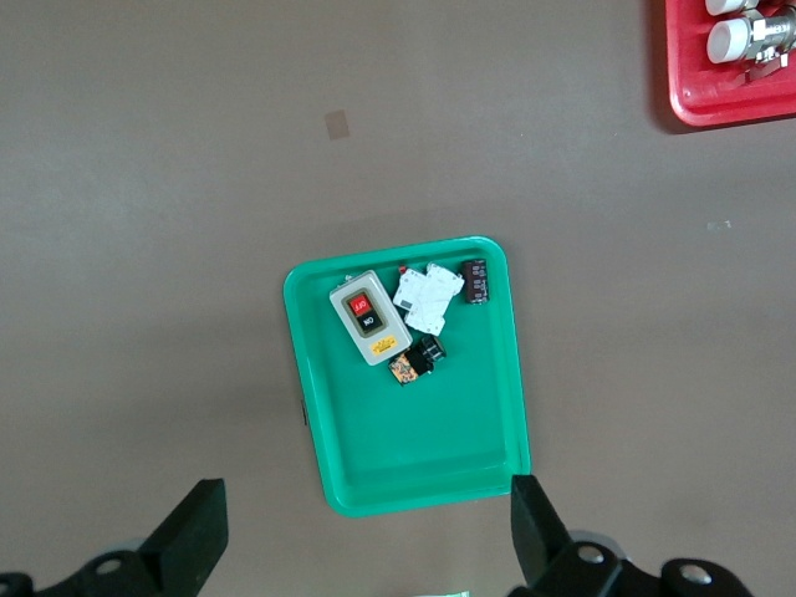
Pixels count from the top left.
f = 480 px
Q: Quick check: width of the green tray at <438, 440>? [centimeters] No need to be exact. Return JSON.
A: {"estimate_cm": 26}
Q: Tell me how far into the scene the green tray at <438, 440> sits, measured from the camera. [centimeters] No need to be exact. Return JSON.
A: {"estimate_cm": 62}
